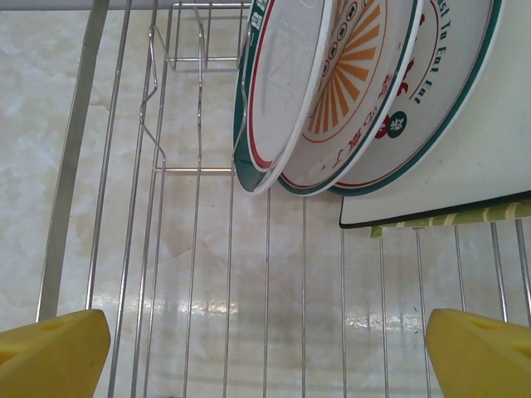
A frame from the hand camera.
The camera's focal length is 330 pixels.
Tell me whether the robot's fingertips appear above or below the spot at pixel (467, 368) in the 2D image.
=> above
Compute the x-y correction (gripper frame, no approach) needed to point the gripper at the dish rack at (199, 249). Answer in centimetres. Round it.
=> 6 to the left, 9 down
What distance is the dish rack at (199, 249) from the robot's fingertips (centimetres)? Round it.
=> 21
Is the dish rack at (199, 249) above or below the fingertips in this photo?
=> above
